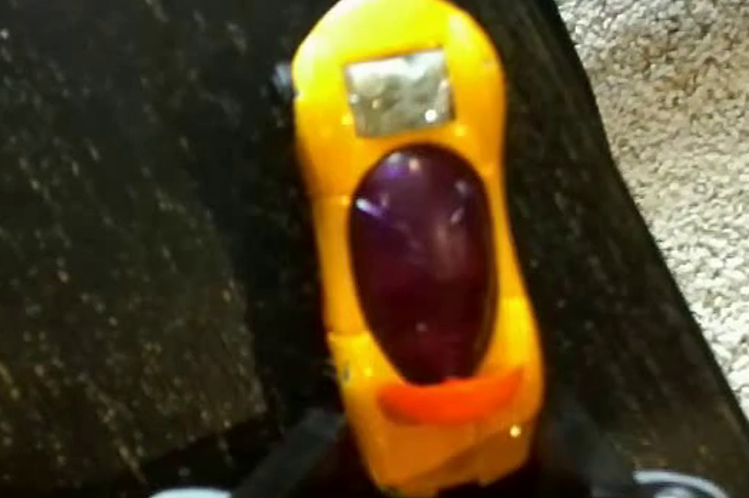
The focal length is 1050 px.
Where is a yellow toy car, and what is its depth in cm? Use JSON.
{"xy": [420, 245], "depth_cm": 14.0}
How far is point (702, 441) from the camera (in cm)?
18.5
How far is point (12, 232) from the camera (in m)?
0.16
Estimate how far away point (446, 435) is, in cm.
14.7
